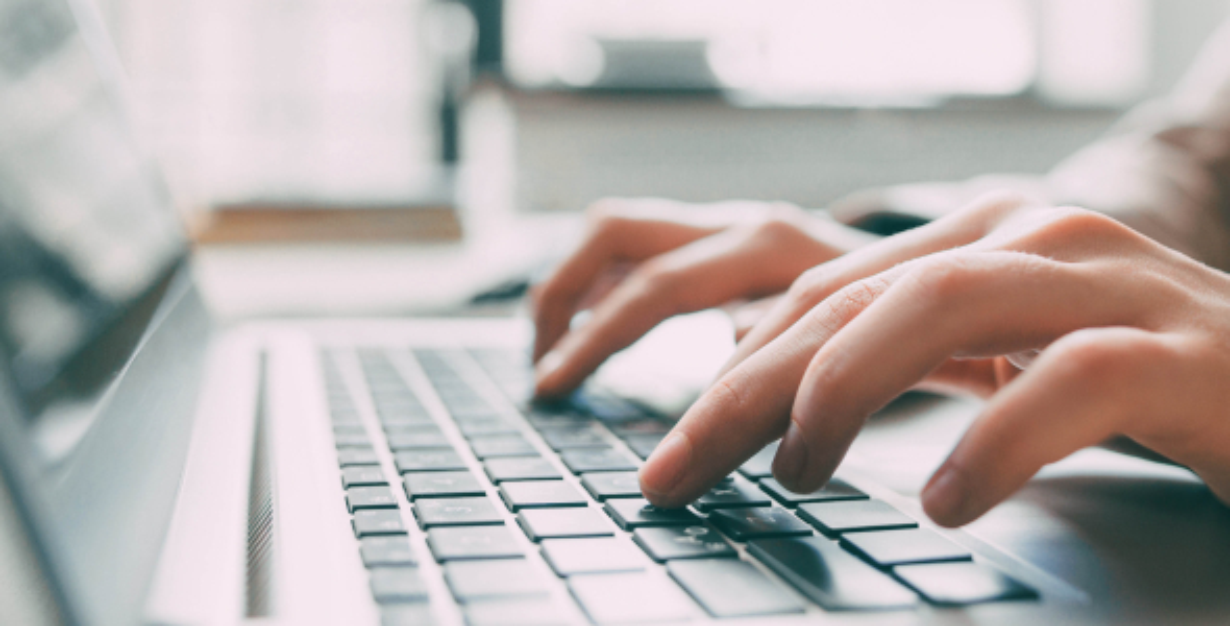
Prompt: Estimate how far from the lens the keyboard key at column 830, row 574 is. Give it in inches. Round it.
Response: That's 10 in.

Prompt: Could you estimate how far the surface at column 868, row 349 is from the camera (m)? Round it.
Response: It's roughly 0.30 m from the lens.

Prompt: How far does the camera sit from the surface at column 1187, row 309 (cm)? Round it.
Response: Somewhere near 30 cm.

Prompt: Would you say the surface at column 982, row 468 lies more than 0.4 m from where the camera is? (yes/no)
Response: no

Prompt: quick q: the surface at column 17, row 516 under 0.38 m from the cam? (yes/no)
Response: yes

